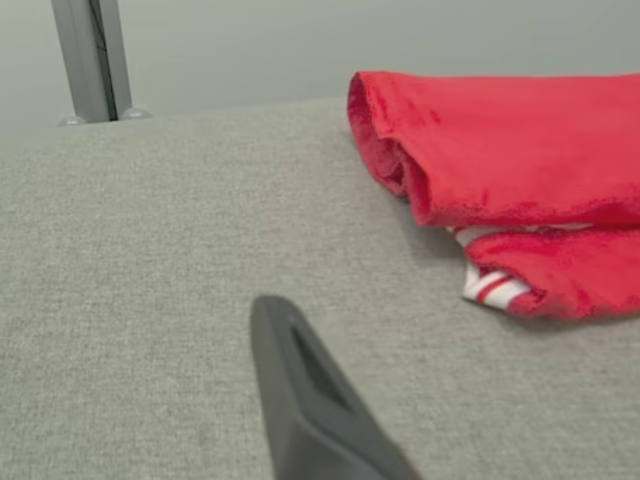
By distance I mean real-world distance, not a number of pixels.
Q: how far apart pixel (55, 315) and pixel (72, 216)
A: 7 centimeters
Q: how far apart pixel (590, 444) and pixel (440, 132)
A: 15 centimeters
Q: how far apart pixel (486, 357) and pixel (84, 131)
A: 27 centimeters
